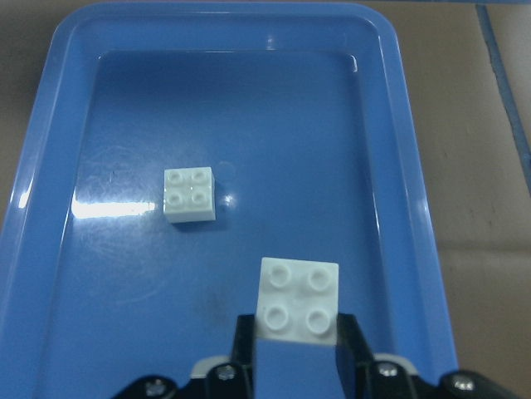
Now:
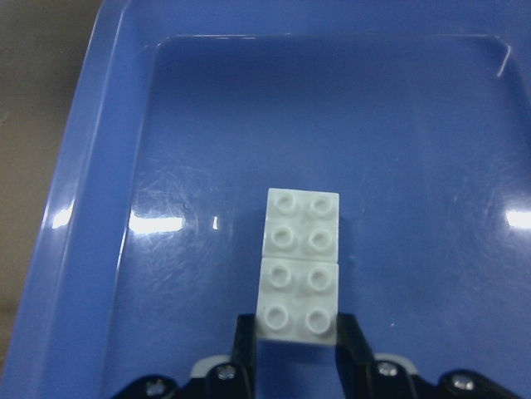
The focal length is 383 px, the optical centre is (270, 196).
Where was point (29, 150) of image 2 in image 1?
[5, 134]
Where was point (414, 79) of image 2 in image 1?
[284, 83]
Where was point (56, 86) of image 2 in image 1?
[24, 88]
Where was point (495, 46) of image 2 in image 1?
[344, 57]
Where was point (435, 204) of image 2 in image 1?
[285, 170]
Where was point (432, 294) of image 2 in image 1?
[274, 227]
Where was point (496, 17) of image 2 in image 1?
[345, 38]
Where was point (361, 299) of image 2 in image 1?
[228, 231]
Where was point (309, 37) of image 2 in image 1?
[212, 51]
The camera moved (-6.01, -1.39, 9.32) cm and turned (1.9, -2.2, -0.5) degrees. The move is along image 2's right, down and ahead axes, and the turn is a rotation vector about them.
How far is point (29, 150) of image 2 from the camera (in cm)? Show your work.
Match in image 1: (5, 134)
Lens distortion: small
Without the rotation = (5, 134) rotated by (-1.9, 2.2, 0.5) degrees = (28, 146)
Disparity in y = 146 - 150 = -4 px, too small to triangulate
Depth ≈ 21.1 cm
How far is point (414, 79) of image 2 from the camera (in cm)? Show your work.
Match in image 1: (284, 83)
Lens distortion: small
Without the rotation = (284, 83) rotated by (-1.9, 2.2, 0.5) degrees = (299, 97)
Disparity in x = 299 - 414 = -115 px
Pixels from centre = 299 - 270 = 29 px
Depth = (focal length · move right - pixels from centre · move ahead) / disparity = (383 · (-6.01) - 29 · 9.32) / (-115) = (-2301.83 - 270.28) / (-115) = -2572.11 / (-115) = 22.4 cm
